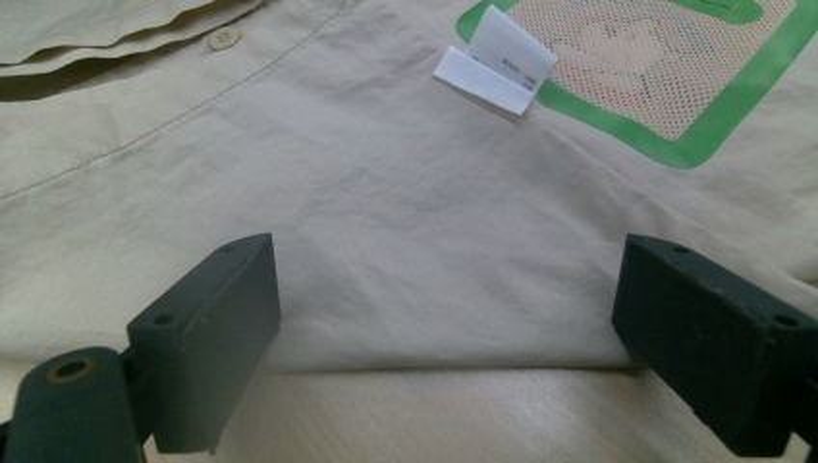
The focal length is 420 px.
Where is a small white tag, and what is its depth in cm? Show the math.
Position in the image: (512, 62)
Edge pixels: (469, 43), (536, 92)
Size in pixels = √((536 - 469)² + (92 - 43)²) = 83 px
True size ≈ 2.5 cm
Distance = focal length · true size / size in pixels = 420 · 2.5 / 83 = 12.7 cm
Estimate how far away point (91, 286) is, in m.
0.09
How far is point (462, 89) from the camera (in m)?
0.13
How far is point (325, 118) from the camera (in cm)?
12.7
